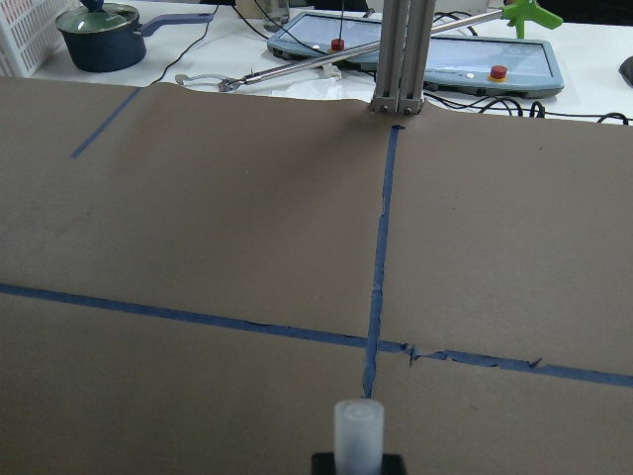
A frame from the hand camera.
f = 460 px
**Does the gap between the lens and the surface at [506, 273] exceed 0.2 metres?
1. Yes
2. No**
1

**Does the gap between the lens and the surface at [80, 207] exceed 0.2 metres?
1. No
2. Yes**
2

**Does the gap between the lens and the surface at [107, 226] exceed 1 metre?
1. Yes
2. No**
2

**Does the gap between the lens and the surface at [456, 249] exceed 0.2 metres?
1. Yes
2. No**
1

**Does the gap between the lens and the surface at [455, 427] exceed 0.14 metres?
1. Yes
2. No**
1

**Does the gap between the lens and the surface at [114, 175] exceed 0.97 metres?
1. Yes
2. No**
2

